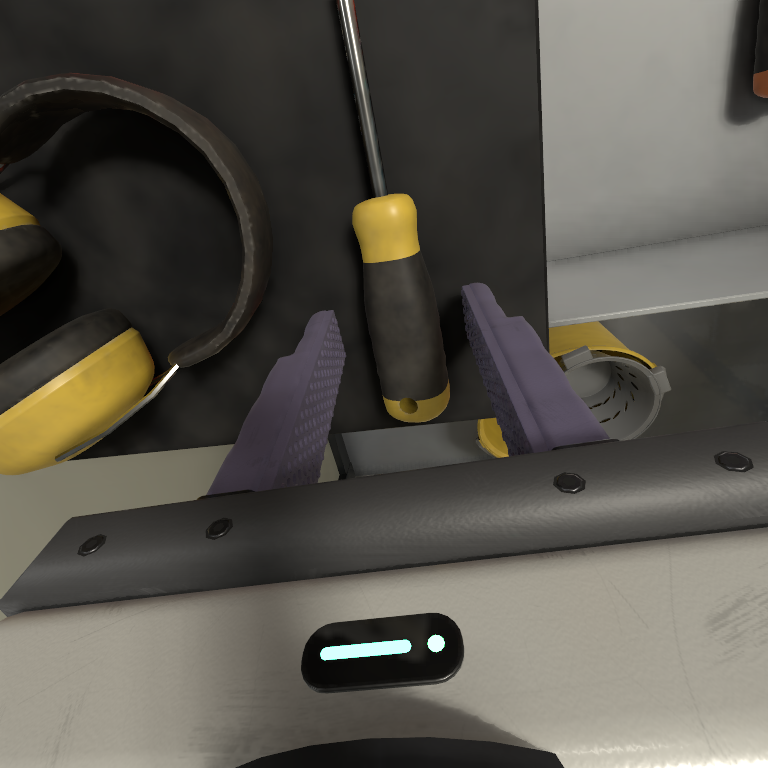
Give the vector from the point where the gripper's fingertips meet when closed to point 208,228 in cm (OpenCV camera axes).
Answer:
(-9.1, -4.5, 0.6)

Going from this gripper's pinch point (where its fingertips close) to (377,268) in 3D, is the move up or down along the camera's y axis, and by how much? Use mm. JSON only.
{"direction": "up", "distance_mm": 20}

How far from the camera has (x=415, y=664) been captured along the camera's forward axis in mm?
50

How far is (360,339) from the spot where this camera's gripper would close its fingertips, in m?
0.033

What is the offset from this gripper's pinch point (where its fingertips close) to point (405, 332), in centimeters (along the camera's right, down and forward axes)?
(0.1, 0.6, -1.2)

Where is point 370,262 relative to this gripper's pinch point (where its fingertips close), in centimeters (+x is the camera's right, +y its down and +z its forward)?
(-1.4, -2.3, -1.8)

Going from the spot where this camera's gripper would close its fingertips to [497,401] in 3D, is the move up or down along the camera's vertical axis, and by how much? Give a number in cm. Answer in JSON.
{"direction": "down", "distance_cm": 3.4}

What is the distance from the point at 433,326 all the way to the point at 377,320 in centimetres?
2.5

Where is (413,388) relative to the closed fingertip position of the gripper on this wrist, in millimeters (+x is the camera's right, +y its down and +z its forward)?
(6, 31, 0)

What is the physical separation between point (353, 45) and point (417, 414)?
0.485 feet

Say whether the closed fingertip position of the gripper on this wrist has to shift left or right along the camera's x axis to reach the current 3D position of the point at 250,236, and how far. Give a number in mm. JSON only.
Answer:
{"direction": "left", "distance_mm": 60}

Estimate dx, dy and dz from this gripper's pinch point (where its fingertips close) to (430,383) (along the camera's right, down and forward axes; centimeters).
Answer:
(1.3, 2.8, -0.1)

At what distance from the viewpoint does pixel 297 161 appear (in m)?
0.193

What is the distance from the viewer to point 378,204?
177mm

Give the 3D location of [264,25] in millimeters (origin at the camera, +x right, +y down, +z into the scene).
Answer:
(-45, -136, 170)

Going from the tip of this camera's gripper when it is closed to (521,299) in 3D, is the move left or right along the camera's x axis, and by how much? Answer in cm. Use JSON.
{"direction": "right", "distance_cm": 5.7}

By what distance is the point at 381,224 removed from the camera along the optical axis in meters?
0.178

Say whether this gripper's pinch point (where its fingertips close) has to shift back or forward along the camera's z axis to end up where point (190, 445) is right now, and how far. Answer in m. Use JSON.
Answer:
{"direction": "forward", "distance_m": 0.077}

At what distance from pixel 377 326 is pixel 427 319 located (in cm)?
2.2

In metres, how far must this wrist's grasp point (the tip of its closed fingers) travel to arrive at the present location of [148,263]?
0.131
